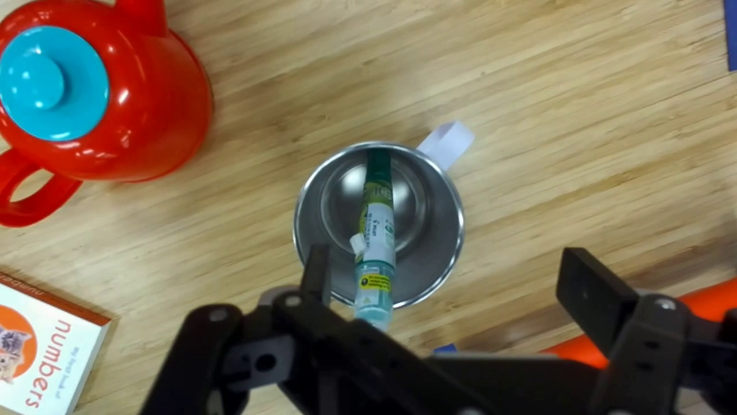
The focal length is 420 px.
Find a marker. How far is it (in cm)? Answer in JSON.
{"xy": [379, 231], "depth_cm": 22.8}
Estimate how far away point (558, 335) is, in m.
0.322
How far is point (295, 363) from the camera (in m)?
0.117
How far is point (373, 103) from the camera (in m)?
0.299
